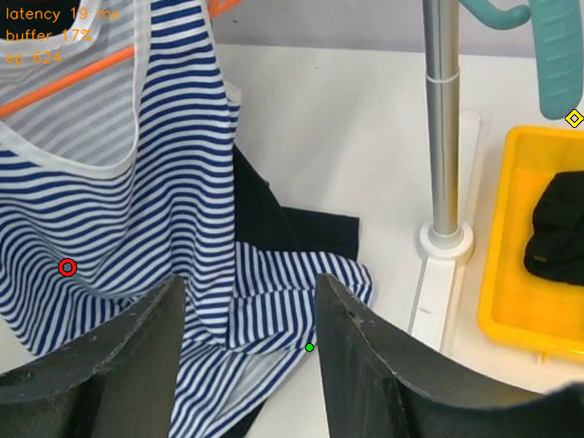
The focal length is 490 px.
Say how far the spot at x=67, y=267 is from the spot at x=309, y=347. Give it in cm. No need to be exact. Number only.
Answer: 26
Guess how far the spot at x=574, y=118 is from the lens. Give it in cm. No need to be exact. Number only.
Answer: 62
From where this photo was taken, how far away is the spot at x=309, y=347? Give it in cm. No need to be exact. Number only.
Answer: 52
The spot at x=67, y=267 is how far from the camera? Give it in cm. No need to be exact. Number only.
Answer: 40
